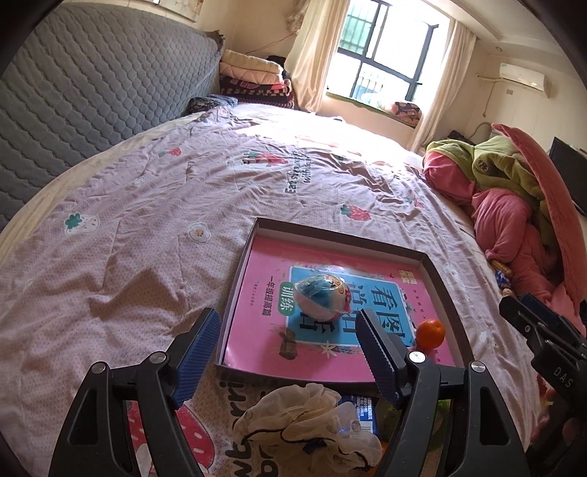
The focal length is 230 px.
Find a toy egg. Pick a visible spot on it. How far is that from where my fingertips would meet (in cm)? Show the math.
Where the fingertips would meet: pixel (289, 311), depth ~ 13.1 cm
Toy egg: pixel (323, 297), depth ~ 20.8 cm
Ahead = object depth - fingertip depth = 20.8 - 13.1 = 7.7 cm
Right of the fingertips ~ 3.1 cm
Down from the fingertips ~ 0.8 cm
Distance = sqrt(ahead**2 + right**2 + down**2) = sqrt(7.7**2 + 3.1**2 + 0.8**2) = 8.3 cm
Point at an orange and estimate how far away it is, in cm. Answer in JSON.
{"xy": [431, 330], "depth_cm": 22.1}
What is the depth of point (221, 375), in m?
0.17
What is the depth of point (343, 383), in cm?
16.3
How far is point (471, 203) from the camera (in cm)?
67.0
